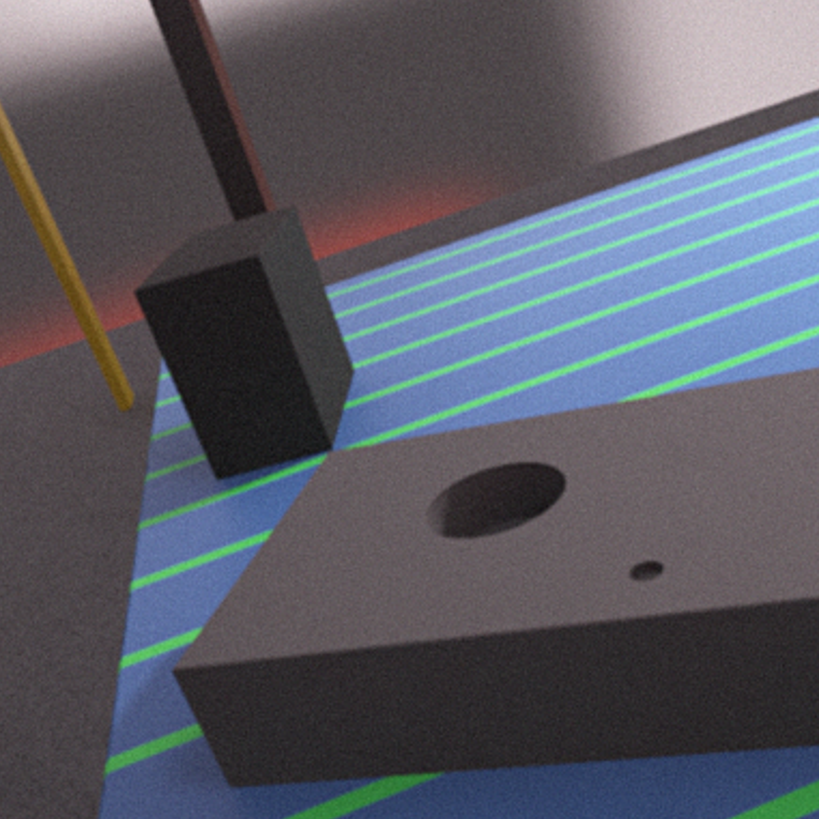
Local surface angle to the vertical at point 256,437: 0 degrees
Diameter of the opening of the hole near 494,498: 4.3 centimetres
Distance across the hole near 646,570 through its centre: 0.8 centimetres
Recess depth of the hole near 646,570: 0.3 centimetres
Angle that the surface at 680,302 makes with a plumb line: 90 degrees
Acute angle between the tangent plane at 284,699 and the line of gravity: 0 degrees
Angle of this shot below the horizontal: 20 degrees
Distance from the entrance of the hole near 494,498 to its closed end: 2.0 centimetres
